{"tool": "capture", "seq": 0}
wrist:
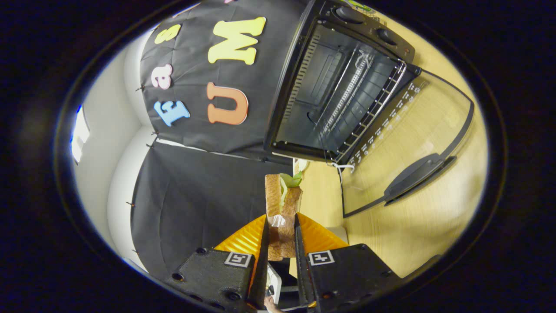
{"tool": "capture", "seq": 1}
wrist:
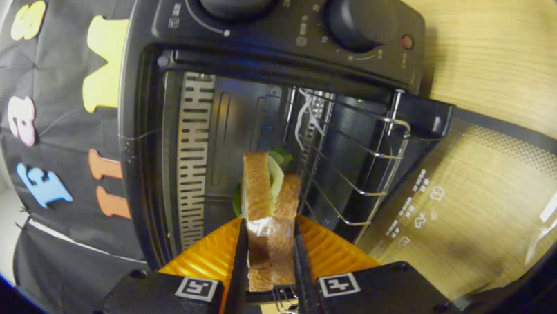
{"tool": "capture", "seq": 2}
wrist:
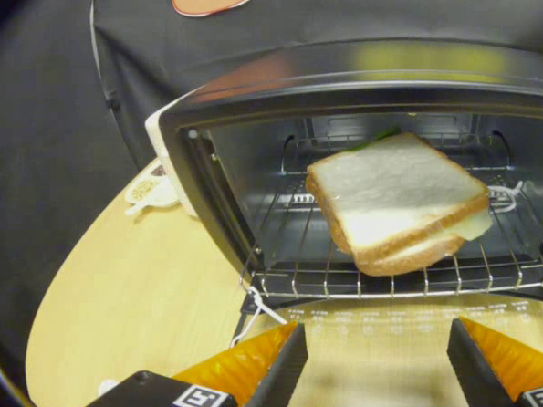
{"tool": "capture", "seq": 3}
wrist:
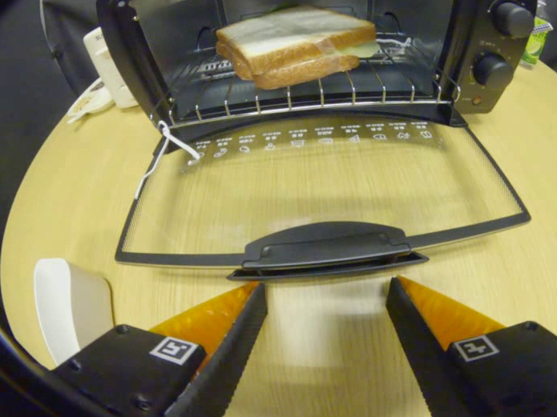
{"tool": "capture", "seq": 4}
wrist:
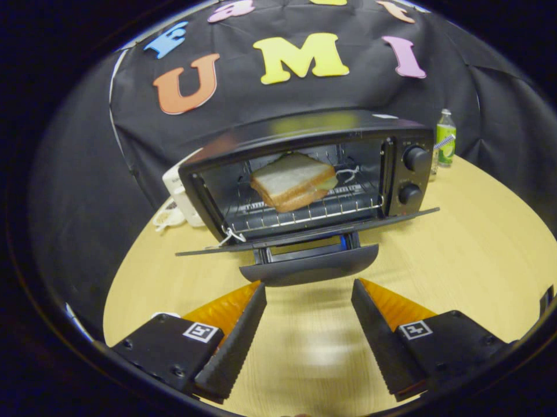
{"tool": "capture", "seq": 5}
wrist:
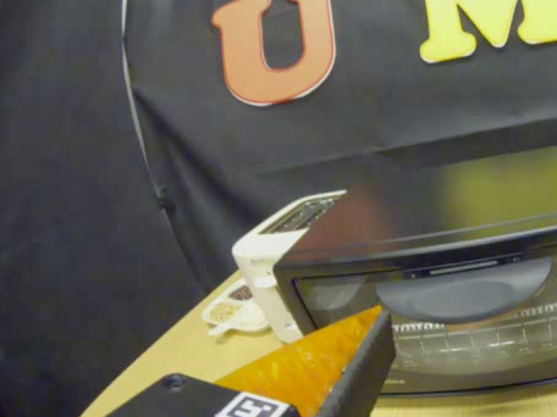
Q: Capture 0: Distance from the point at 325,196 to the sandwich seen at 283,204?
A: Best guess: 28.0 centimetres.
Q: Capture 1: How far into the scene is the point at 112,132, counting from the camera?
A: Maybe 55.4 centimetres.
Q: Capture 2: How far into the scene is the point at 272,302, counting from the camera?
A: The camera is 20.6 centimetres from the point at 272,302.
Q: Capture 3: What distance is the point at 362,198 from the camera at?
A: It's roughly 17.9 centimetres from the lens.
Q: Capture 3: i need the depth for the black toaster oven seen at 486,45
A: The depth is 10.5 centimetres.
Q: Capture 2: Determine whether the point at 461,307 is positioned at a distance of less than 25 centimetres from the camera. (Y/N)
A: Y
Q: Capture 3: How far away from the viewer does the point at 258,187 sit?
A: Roughly 19.9 centimetres.
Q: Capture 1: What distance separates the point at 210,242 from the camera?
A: Estimated at 10.5 centimetres.
